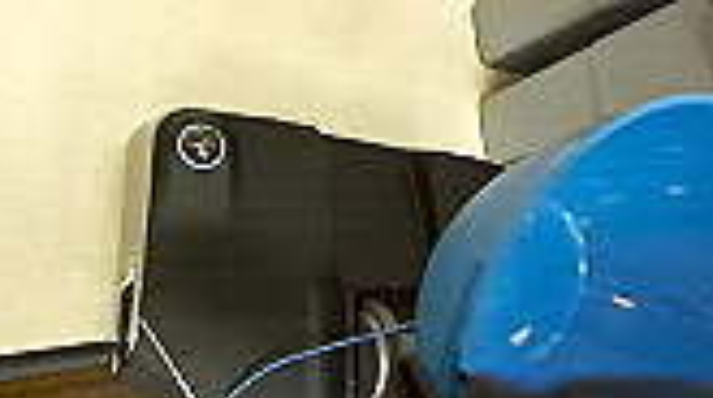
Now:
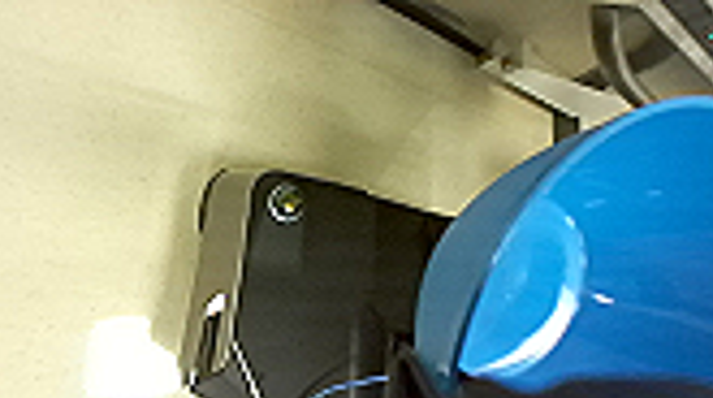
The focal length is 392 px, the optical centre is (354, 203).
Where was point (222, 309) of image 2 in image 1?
[134, 279]
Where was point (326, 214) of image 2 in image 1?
[260, 157]
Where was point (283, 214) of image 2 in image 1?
[199, 160]
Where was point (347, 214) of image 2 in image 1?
[290, 155]
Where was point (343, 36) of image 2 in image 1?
out of view
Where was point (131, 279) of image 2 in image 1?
[66, 261]
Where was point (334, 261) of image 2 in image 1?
[276, 213]
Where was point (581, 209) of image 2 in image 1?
moved
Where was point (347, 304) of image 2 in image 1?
[296, 263]
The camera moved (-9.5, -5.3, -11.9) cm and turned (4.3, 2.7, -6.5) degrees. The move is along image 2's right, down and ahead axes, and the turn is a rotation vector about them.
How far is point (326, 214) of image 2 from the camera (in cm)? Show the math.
Match in image 1: (260, 157)
Lens distortion: small
With the camera's turn undone = (260, 157) rotated by (-4.3, -2.7, 6.5) degrees = (245, 175)
Parallax in x = 245 − 326 = -81 px
Pixels from centre = 245 − 354 = -109 px
Depth = (focal length × move right − pixels from centre × move ahead) / parallax = (392 × (-9.5) − (-109) × (-11.9)) / (-81) = (-3724 − 1297.1) / (-81) = -5021.1 / (-81) = 62.0 cm
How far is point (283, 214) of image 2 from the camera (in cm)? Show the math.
Match in image 1: (199, 160)
Lens distortion: small
With the camera's turn undone = (199, 160) rotated by (-4.3, -2.7, 6.5) degrees = (183, 170)
Parallax in x = 183 − 283 = -100 px
Pixels from centre = 183 − 354 = -171 px
Depth = (focal length × move right − pixels from centre × move ahead) / parallax = (392 × (-9.5) − (-171) × (-11.9)) / (-100) = (-3724 − 2034.9) / (-100) = -5758.9 / (-100) = 57.6 cm
